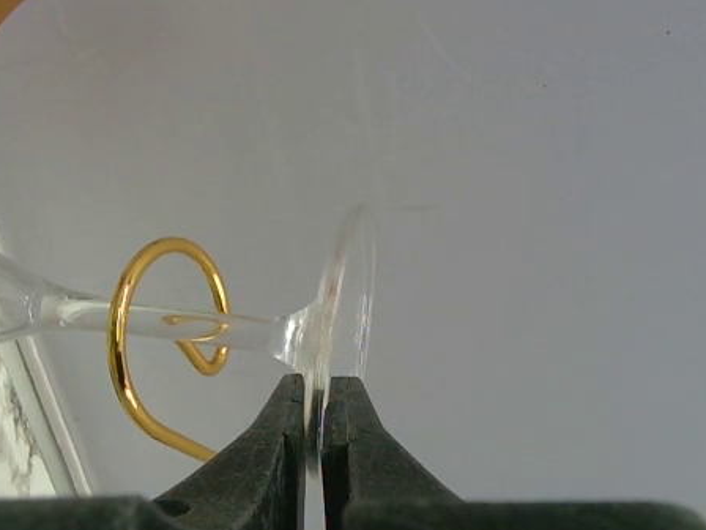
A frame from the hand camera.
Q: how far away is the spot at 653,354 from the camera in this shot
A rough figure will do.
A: 375 millimetres
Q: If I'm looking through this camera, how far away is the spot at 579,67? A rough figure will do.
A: 342 millimetres
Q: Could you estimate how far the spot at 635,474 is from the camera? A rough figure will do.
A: 400 millimetres
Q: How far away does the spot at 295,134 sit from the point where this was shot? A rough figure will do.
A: 396 millimetres
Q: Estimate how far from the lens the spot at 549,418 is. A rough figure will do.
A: 406 millimetres
